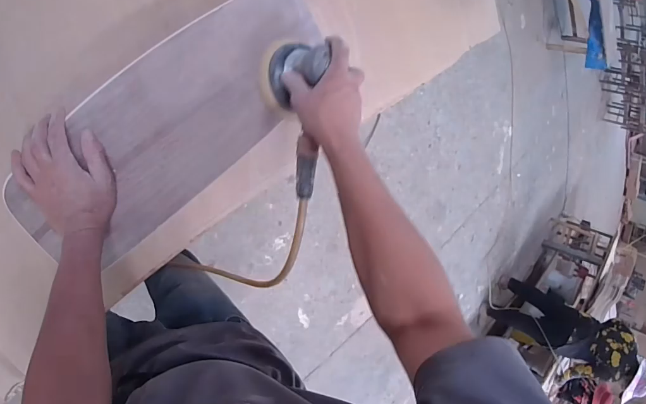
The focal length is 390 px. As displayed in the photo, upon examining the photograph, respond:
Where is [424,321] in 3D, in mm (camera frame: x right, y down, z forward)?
(93, 108, 333)

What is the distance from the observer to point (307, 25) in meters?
0.559

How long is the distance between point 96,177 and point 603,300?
387.8 cm

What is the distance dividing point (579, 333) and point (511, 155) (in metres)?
1.567

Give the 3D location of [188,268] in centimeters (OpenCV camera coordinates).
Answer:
(-27.2, 12.9, 74.0)

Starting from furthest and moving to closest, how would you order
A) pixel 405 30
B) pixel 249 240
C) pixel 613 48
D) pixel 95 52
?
pixel 613 48
pixel 249 240
pixel 405 30
pixel 95 52

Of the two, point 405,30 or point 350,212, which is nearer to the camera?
point 350,212

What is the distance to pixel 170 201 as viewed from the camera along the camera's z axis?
1.447ft

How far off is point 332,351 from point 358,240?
168.4 centimetres

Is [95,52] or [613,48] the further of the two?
[613,48]

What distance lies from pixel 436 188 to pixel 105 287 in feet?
6.531

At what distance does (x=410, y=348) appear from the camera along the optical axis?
33.4 centimetres

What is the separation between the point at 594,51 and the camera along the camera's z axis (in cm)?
258.3

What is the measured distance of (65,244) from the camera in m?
0.338

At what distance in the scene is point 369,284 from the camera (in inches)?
14.68

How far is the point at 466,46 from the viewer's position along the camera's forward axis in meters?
0.867

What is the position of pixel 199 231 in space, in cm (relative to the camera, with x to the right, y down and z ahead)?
(-18.1, 4.0, 54.9)

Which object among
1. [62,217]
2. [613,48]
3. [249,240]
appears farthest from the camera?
[613,48]

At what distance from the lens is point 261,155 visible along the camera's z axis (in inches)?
22.98

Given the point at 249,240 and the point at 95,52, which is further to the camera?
the point at 249,240

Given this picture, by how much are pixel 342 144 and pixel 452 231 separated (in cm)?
215.8

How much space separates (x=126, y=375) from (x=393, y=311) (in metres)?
0.358

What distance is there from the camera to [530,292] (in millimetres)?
3541
